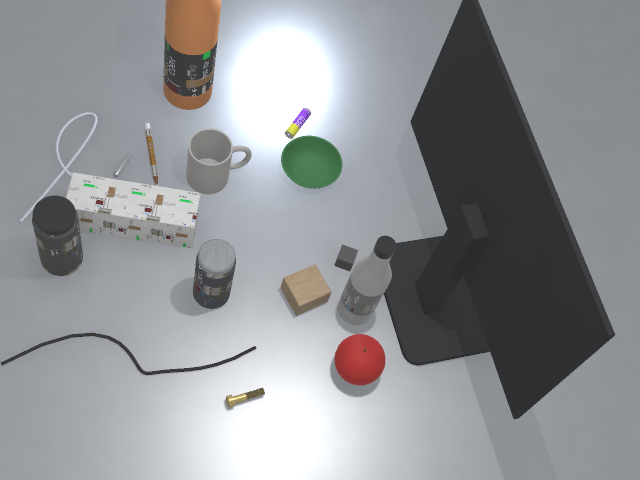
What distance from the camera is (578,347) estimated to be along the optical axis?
115.3cm

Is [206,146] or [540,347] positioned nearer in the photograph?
[540,347]

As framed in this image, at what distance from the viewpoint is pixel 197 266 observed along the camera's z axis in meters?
1.43

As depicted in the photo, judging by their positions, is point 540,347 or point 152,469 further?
point 152,469

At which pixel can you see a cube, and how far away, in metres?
(346,258), 1.578 metres

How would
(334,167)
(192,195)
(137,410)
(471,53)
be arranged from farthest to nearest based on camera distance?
1. (334,167)
2. (192,195)
3. (137,410)
4. (471,53)

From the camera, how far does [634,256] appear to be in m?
1.71

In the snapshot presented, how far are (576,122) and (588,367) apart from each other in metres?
0.51

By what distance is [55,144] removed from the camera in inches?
63.67

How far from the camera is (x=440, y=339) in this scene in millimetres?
1558

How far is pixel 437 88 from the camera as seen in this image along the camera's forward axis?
4.754 ft

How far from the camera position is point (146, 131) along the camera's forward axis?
1653 millimetres

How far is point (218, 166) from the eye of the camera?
5.090 feet

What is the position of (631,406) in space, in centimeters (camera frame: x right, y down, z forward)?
(51.6, 27.6, 156.9)

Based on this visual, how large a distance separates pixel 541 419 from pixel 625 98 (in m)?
0.71

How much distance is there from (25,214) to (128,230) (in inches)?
6.77

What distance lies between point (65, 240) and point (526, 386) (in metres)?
0.70

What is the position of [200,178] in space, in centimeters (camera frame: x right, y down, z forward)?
(-20.0, -10.3, 158.3)

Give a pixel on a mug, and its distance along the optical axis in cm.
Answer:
[212, 152], 163.5 cm
